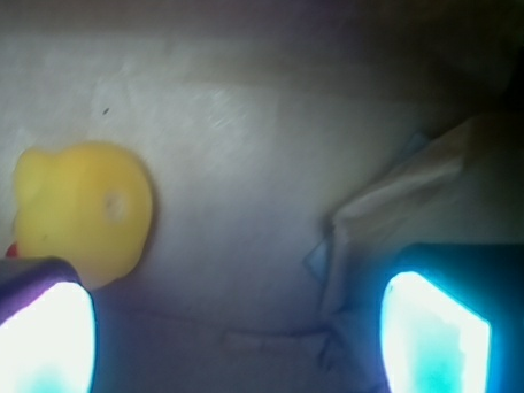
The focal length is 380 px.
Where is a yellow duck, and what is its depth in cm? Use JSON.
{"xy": [84, 207], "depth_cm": 7.7}
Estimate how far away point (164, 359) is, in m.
0.094
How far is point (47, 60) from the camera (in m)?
0.098
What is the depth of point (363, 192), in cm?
9.2
